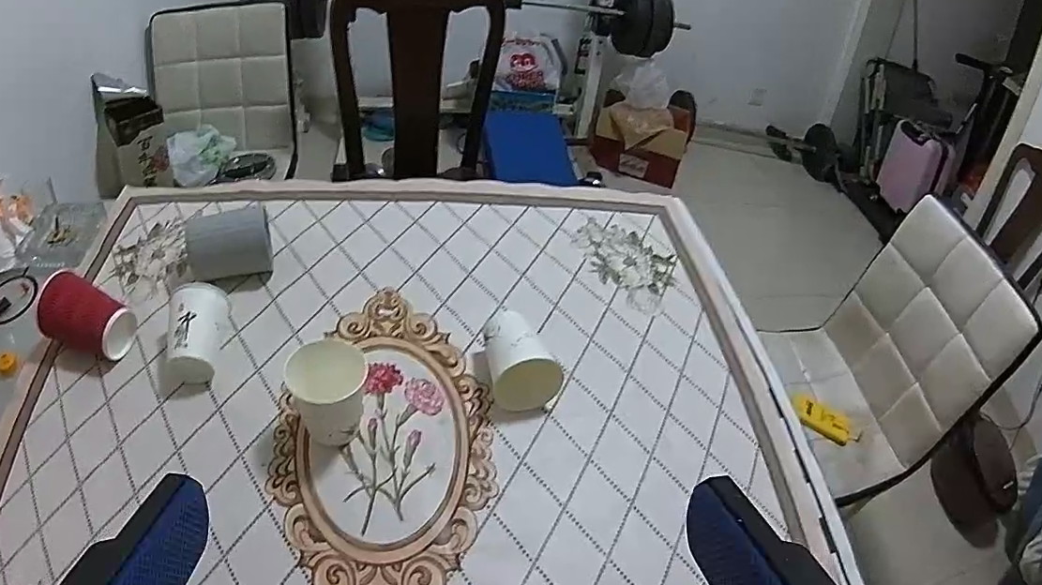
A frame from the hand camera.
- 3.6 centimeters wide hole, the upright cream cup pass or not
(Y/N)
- N
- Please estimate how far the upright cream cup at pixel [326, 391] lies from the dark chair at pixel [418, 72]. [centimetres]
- My estimate is 106.8 centimeters.
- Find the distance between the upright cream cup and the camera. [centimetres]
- Looks like 49.0 centimeters.
